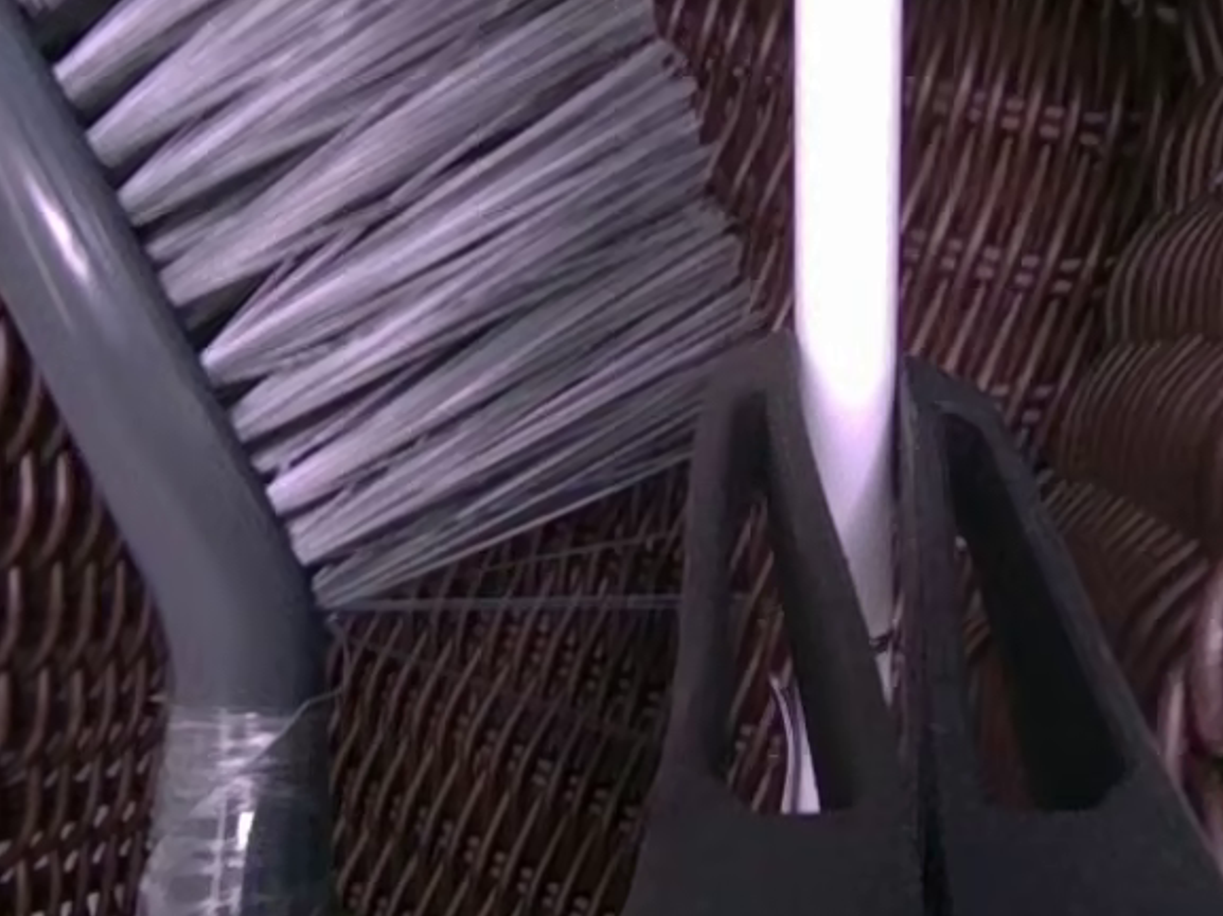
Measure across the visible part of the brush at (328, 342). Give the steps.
Actual size ~ 6.8 cm
Endpoints: (66, 424), (722, 221)
Size in pixels = sqrt((722 - 66)**2 + (424 - 221)**2) = 687 px
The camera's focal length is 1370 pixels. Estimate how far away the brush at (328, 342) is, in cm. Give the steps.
Depth = focal length * actual size / size in pixels = 1370 * 6.8 / 687 = 13.6 cm
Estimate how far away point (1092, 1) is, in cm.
20.4
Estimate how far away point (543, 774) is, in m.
0.248
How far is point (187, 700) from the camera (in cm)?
13.5
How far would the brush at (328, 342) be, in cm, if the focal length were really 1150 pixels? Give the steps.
Depth = focal length * actual size / size in pixels = 1150 * 6.8 / 687 = 11.4 cm
